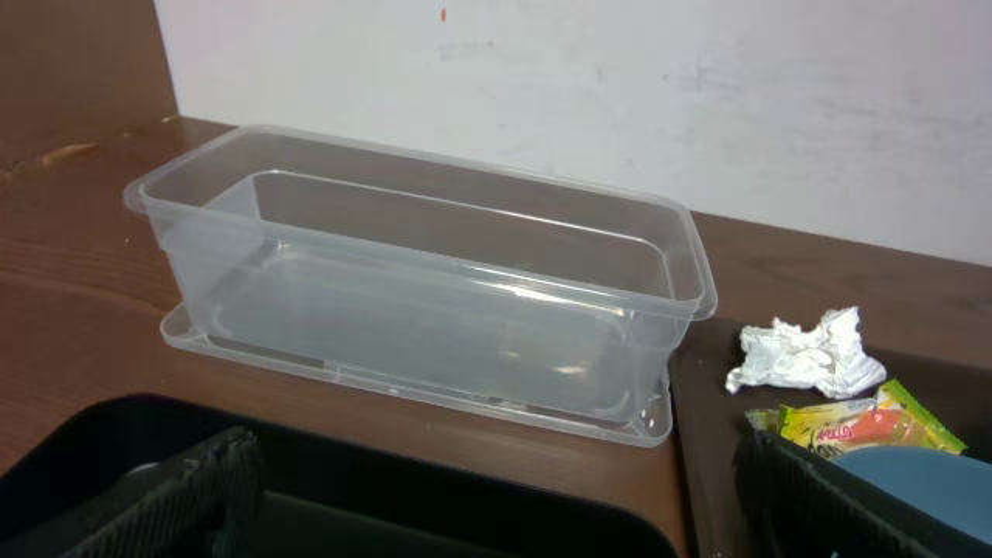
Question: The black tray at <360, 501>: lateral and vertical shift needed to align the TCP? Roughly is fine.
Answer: left: 3 inches, down: 5 inches

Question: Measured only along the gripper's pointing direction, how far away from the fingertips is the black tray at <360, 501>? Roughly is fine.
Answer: around 4 inches

